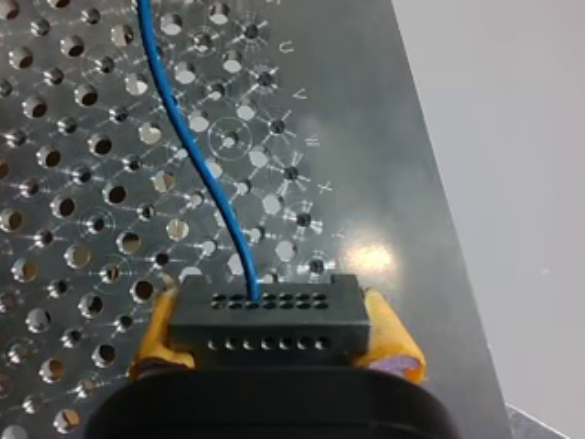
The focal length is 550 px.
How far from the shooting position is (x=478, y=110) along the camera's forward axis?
0.25 metres

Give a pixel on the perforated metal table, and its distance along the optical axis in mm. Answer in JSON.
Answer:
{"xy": [8, 229], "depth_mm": 206}

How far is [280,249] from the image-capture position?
22.3 centimetres

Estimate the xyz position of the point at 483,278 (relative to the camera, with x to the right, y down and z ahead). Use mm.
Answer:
(82, 26, 243)

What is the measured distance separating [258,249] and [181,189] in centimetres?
3.9

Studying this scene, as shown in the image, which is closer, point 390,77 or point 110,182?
point 110,182

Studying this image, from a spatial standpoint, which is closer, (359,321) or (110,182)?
(359,321)

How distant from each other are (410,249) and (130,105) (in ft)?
0.42

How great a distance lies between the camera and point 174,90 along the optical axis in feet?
0.72

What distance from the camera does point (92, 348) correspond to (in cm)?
20.8

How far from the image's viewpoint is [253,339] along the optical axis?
0.355 ft

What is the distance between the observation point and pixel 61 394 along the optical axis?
20.5 cm

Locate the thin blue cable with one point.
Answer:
(185, 138)

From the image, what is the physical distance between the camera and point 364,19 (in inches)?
9.32

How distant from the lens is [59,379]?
205 mm

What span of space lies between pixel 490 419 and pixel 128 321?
0.507 feet

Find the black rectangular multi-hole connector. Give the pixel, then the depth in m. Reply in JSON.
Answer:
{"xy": [269, 313], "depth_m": 0.112}

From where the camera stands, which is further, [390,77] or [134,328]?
[390,77]

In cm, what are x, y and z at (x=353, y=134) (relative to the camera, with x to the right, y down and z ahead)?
(2.5, -3.5, 23.2)

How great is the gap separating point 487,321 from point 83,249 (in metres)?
0.17
